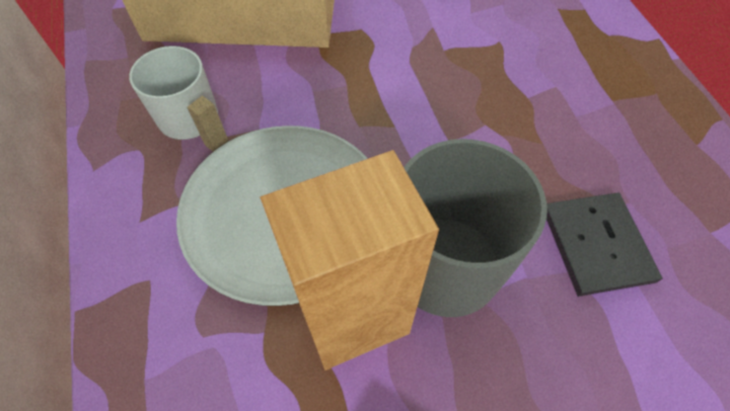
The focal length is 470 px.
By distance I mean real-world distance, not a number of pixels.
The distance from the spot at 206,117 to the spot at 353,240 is 9.9 inches.
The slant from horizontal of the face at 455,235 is 0°.
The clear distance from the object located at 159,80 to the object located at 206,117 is 0.4 inches.
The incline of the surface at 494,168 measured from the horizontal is 89°.
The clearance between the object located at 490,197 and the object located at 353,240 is 0.2 inches.
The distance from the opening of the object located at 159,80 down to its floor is 2.0 inches.
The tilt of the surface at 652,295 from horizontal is 0°.
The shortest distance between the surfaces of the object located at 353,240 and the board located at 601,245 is 5.3 inches.
